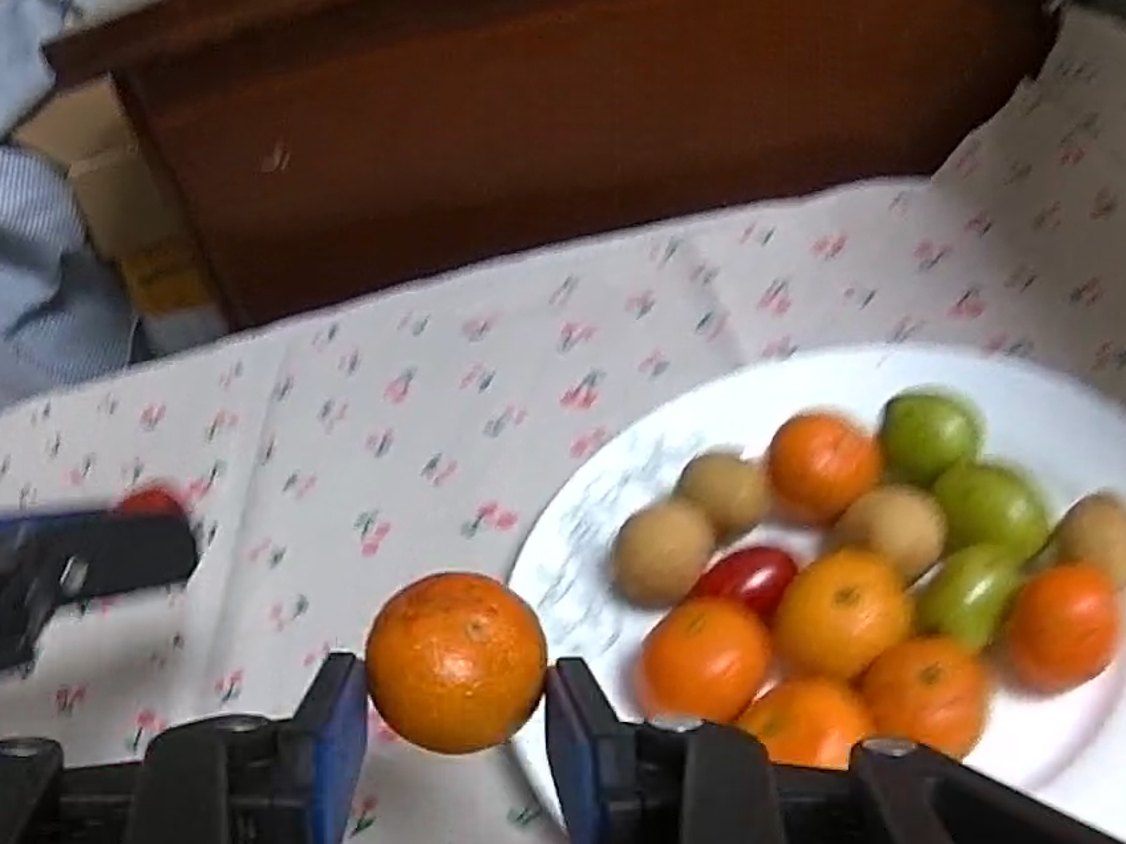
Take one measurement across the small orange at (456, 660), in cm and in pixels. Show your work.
Real span ≈ 2.6 cm
Edges: (456, 573), (456, 753)
Apparent span = 753 − 573 = 180 px
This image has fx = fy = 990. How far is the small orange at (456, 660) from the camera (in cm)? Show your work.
Distance from the camera = focal length × real span / apparent span = 990 × 2.6 / 180 = 14.3 cm
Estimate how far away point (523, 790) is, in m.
0.247
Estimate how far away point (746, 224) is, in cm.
41.0
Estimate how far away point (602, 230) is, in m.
0.466
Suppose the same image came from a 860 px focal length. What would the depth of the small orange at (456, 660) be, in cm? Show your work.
Distance from the camera = focal length × real span / apparent span = 860 × 2.6 / 180 = 12.4 cm
